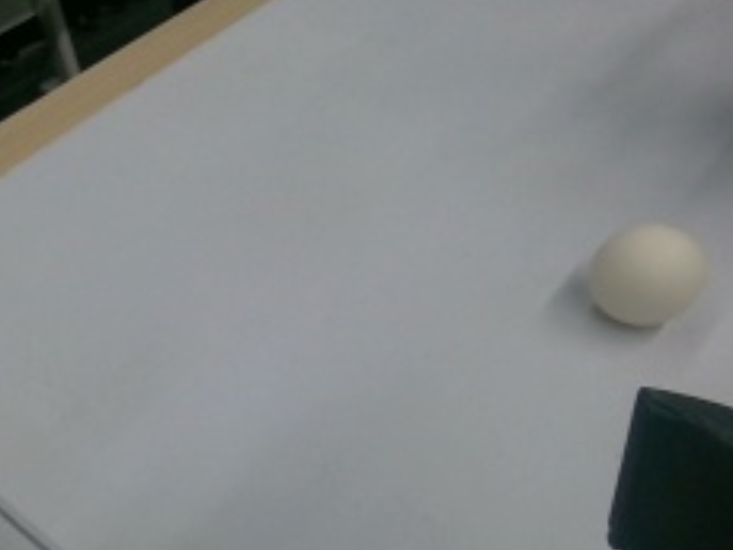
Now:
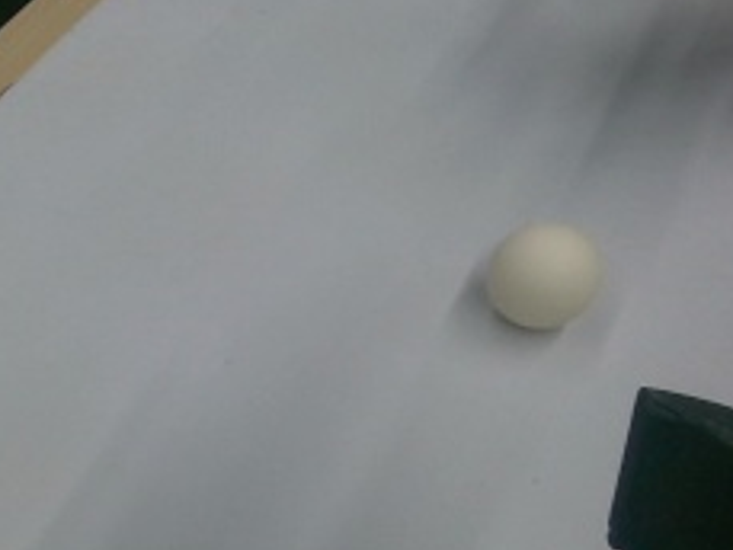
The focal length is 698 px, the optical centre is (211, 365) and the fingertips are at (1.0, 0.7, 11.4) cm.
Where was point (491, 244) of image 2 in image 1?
[597, 243]
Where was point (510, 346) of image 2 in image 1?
[605, 340]
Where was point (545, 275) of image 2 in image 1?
[648, 275]
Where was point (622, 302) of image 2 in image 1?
[726, 304]
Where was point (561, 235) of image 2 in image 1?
[672, 232]
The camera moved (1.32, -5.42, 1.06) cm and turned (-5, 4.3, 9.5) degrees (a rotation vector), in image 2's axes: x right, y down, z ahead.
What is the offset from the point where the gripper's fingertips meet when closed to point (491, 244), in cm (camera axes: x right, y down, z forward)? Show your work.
Same point in image 1: (597, 243)
Lens distortion: small
Without the rotation = (597, 243) rotated by (5, -4.3, -9.5) degrees = (510, 128)
Parallax in y = 128 - 244 = -116 px
Pixels from centre = 128 - 365 = -237 px
Depth = (focal length · move down - pixels from centre · move ahead) / parallax = (698 · (-5.42) - (-237) · 1.06) / (-116) = (-3783.16 - (-251.22)) / (-116) = -3531.94 / (-116) = 30.4 cm
Right of the camera = (x - centre x) · depth / focal length = (491 - 211) · 30.4 / 698 = 12.2 cm
Down from the camera = (y - centre y) · depth / focal length = (244 - 365) · 30.4 / 698 = -5.3 cm
Offset = (right, down, depth) - fingertips = (12.2, -5.3, 30.4) - (1.0, 0.7, 11.4) = (11.2, -6.0, 19.0) cm
Between the fingers? no
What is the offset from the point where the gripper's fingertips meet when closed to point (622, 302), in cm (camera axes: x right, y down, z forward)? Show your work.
Same point in image 1: (726, 304)
Lens distortion: small
Without the rotation = (726, 304) rotated by (5, -4.3, -9.5) degrees = (636, 169)
Parallax in y = 169 - 302 = -133 px
Pixels from centre = 169 - 365 = -196 px
Depth = (focal length · move down - pixels from centre · move ahead) / parallax = (698 · (-5.42) - (-196) · 1.06) / (-133) = (-3783.16 - (-207.76)) / (-133) = -3575.4 / (-133) = 26.9 cm
Right of the camera = (x - centre x) · depth / focal length = (622 - 211) · 26.9 / 698 = 15.8 cm
Down from the camera = (y - centre y) · depth / focal length = (302 - 365) · 26.9 / 698 = -2.4 cm
Offset = (right, down, depth) - fingertips = (15.8, -2.4, 26.9) - (1.0, 0.7, 11.4) = (14.8, -3.1, 15.5) cm
Between the fingers? no
